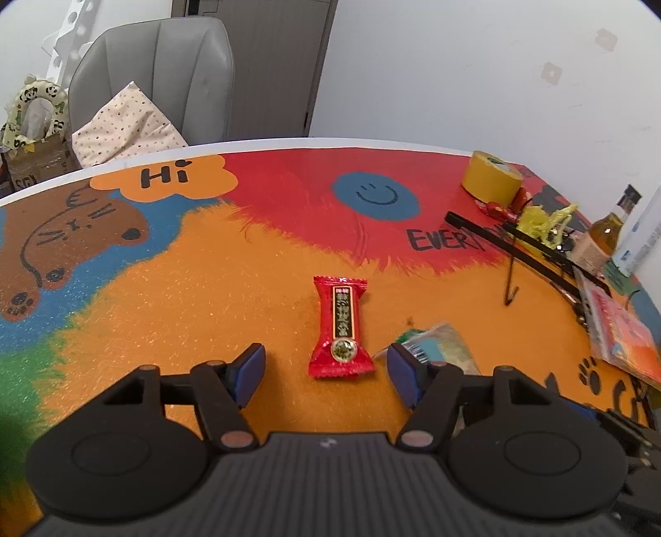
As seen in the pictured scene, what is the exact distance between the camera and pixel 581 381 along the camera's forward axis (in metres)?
0.191

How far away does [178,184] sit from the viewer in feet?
0.849

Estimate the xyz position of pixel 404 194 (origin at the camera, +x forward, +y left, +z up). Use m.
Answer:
(0.319, -0.084, 0.089)

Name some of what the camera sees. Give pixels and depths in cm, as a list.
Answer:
- grey chair (153, 83): 60.5 cm
- yellow tape roll (492, 180): 33.4 cm
- red snack packet (340, 329): 16.6 cm

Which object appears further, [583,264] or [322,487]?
[583,264]

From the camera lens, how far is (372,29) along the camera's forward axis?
1017 mm

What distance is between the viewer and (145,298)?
0.568ft

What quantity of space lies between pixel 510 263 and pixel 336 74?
1.519m

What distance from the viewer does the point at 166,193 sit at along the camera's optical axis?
9.69 inches

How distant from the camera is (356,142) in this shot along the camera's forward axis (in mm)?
395

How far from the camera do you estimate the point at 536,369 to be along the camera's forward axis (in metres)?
0.194

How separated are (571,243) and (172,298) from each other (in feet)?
1.492

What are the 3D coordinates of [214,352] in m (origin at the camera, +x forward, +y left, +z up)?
(0.161, 0.063, -0.043)

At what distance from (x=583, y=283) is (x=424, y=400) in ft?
1.026

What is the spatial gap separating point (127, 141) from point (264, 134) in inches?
48.48

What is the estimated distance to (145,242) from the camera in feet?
0.667

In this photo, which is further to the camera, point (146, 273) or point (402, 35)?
point (402, 35)

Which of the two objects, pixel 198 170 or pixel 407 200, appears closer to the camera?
pixel 198 170
